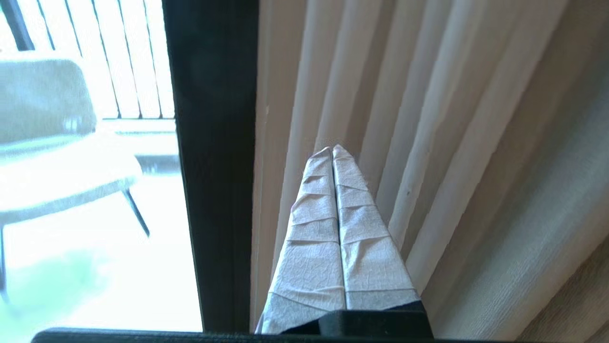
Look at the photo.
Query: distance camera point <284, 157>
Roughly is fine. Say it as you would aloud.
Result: fifteen inches
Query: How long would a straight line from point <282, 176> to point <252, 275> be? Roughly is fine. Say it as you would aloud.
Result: twelve inches
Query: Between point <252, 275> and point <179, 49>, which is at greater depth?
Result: point <252, 275>
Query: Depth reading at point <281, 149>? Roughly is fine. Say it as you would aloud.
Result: fifteen inches
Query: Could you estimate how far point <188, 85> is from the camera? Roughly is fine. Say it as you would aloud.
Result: sixteen inches
